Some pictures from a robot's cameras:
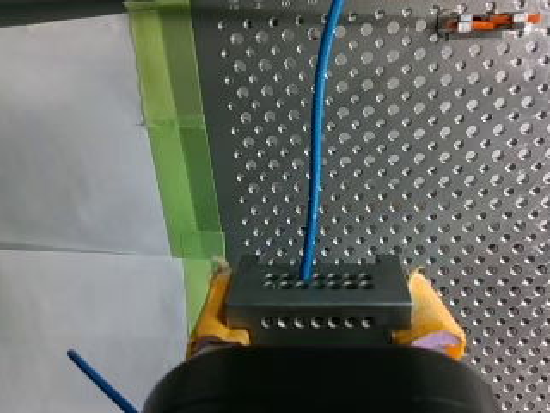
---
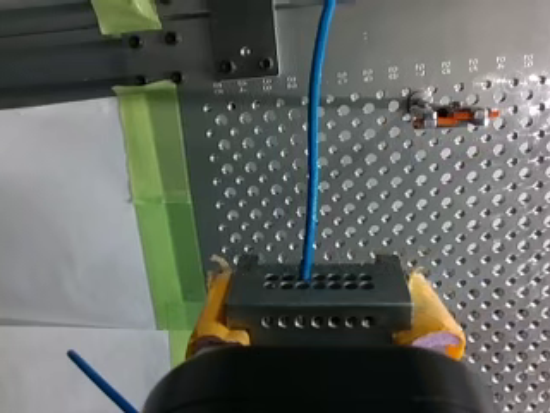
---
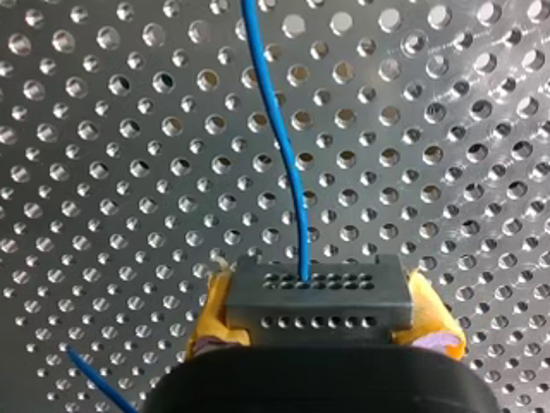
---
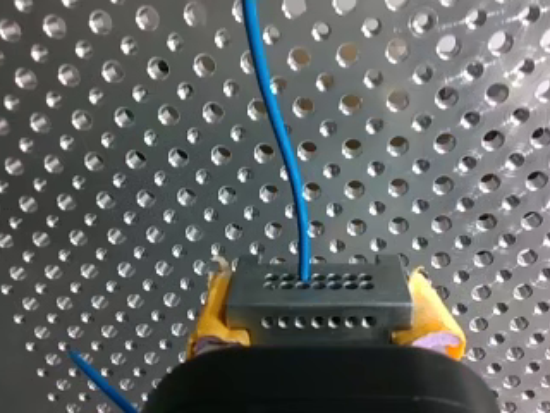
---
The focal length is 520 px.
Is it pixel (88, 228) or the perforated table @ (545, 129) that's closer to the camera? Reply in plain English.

Weighing pixel (88, 228) against the perforated table @ (545, 129) for camera distance, the nearer is the perforated table @ (545, 129).

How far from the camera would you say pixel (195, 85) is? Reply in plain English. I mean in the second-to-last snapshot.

The camera is separated from pixel (195, 85) by 23.6cm.

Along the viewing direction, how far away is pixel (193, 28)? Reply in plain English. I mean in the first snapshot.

Pixel (193, 28) has a depth from the camera of 41.3cm.

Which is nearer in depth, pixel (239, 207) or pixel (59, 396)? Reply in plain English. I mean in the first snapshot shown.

Of the two, pixel (239, 207) and pixel (59, 396), the one nearest the camera is pixel (239, 207).

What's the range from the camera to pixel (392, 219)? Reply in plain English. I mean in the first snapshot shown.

The z-distance from the camera to pixel (392, 219) is 43.4cm.

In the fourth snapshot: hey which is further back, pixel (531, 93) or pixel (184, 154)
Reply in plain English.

When pixel (531, 93) and pixel (184, 154) are compared by camera distance, the farther is pixel (184, 154).

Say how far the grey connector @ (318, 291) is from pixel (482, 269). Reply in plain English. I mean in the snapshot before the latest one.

Taking depth into account, the grey connector @ (318, 291) and pixel (482, 269) are 17.8cm apart.

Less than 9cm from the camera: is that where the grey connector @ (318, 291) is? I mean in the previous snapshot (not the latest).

No.

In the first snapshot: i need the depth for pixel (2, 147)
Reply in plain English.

Relative to the camera, pixel (2, 147) sits at a depth of 48.0cm.

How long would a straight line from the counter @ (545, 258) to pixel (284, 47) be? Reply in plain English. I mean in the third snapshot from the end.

The vector from the counter @ (545, 258) to pixel (284, 47) has a length of 27.3cm.

